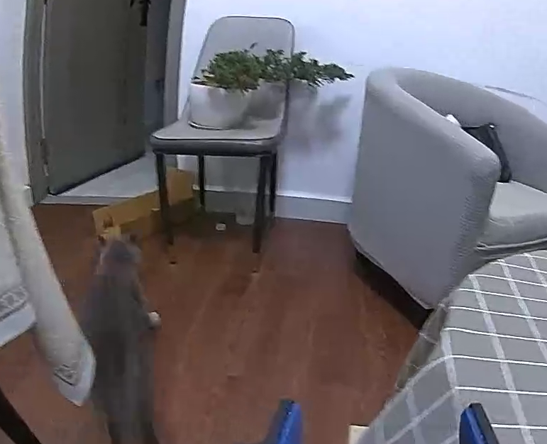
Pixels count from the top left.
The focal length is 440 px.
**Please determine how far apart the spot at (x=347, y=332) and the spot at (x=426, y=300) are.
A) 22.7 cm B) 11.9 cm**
A)

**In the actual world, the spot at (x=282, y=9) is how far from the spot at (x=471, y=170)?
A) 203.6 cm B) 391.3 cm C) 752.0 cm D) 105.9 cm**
D)

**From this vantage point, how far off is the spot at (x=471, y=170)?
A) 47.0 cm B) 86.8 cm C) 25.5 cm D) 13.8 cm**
B)

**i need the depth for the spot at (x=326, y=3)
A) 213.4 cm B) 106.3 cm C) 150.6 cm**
C)

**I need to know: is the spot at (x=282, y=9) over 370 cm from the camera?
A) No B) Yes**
A)

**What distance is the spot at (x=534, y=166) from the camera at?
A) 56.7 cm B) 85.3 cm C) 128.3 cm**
C)

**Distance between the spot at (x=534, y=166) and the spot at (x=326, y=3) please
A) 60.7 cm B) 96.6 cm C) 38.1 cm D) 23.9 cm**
B)

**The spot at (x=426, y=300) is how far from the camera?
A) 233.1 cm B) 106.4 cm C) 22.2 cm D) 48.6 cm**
B)

